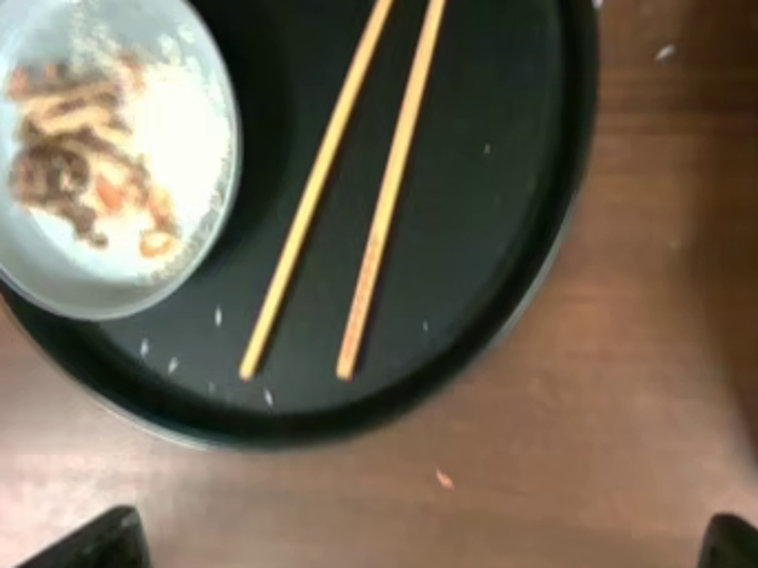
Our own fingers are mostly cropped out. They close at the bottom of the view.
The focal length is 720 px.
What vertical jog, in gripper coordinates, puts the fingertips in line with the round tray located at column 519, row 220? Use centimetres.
Move the gripper 4.2 cm down.
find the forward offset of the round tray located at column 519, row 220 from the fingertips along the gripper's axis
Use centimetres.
Something like 24.7 cm.
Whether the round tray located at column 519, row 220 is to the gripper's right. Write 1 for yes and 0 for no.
1
